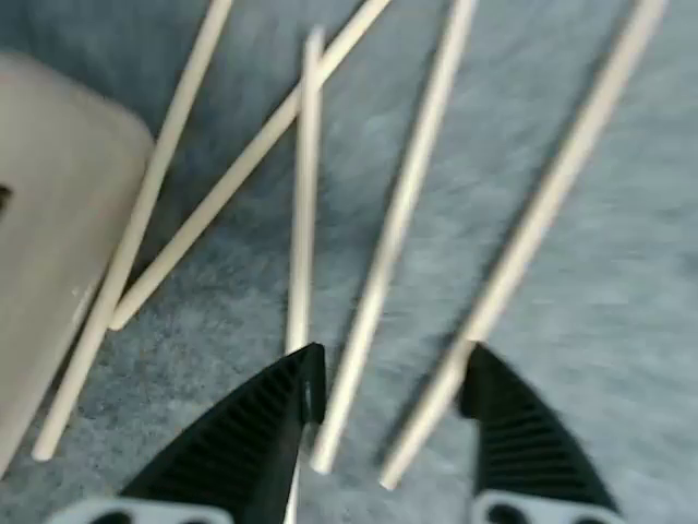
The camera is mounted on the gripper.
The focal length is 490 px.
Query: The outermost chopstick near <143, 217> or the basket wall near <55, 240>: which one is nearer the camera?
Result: basket wall
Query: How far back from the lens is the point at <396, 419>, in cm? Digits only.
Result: 15.8
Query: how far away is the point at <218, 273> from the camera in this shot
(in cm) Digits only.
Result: 15.7
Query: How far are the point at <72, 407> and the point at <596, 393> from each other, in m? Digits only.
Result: 0.168
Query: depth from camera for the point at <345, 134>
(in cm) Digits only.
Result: 16.0
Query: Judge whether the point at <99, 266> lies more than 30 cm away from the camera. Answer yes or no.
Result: no
